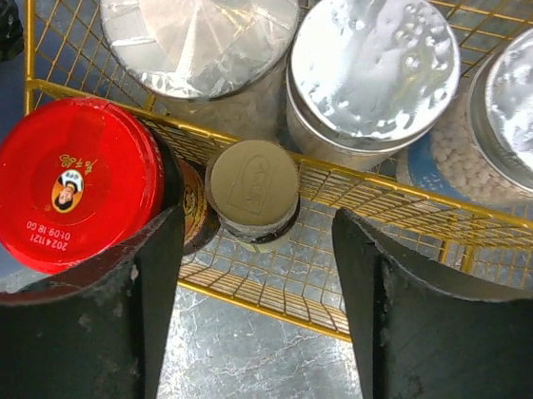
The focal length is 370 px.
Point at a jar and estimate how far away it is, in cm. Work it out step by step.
Location: (200, 18)
Edges: (103, 29), (289, 43)
Size in the image = sqrt((289 - 103)^2 + (43 - 29)^2) = 187 px
Physical size: about 6.3 cm
Distance = focal length * physical size / size in the image = 370 * 6.3 / 187 = 12.5 cm
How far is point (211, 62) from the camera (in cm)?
12.1
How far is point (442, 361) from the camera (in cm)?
6.4
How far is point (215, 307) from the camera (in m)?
0.294
